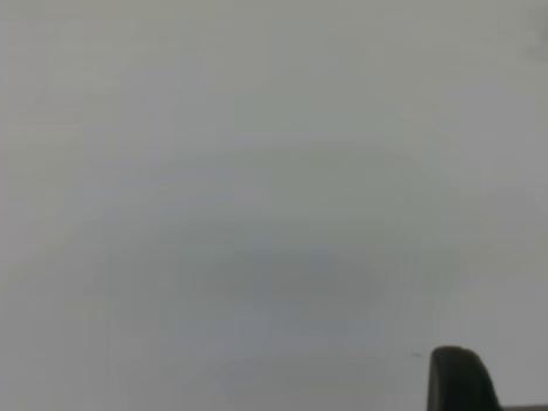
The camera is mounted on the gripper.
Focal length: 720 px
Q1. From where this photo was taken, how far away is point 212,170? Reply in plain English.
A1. It's about 425 millimeters away.

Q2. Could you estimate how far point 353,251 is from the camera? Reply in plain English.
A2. Maybe 399 millimeters.

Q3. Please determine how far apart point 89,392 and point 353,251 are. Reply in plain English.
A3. Looks like 156 millimeters.

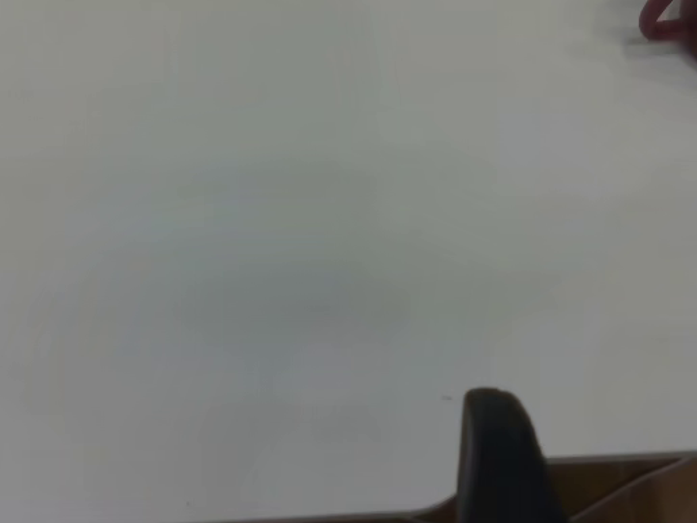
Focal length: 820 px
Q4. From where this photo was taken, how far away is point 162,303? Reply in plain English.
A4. It's about 461 millimeters away.

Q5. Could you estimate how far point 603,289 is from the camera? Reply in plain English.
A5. Maybe 472 millimeters.

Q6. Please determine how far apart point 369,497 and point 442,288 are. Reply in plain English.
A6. Looks like 123 millimeters.

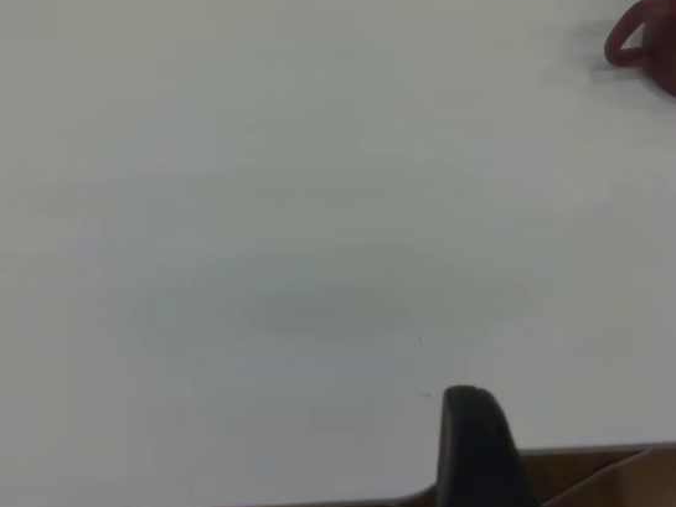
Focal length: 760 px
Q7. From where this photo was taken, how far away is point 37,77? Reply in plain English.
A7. It's about 533 millimeters away.

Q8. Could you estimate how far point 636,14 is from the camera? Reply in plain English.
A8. Maybe 487 millimeters.

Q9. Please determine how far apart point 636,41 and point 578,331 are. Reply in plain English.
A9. Looks like 219 millimeters.

